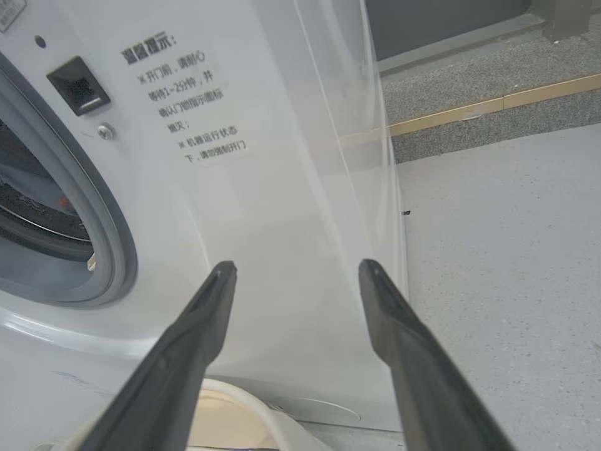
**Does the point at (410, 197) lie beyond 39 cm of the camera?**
Yes

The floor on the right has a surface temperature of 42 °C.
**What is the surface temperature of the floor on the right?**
42 °C

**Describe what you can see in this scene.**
Two dark gripper fingers reach in from the bottom, in front of a white front-loading washing machine with a round door and Chinese text on its front. Part of a cream-coloured, rounded container shows at the bottom. To the right is a pale grey floor, with a stone step and a brass-coloured edge strip behind it.

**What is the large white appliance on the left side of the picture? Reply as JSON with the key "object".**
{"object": "washing machine"}

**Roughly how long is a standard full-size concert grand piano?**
About 2.7 metres

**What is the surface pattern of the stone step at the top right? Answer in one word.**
Speckled

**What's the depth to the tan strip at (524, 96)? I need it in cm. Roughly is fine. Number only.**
73

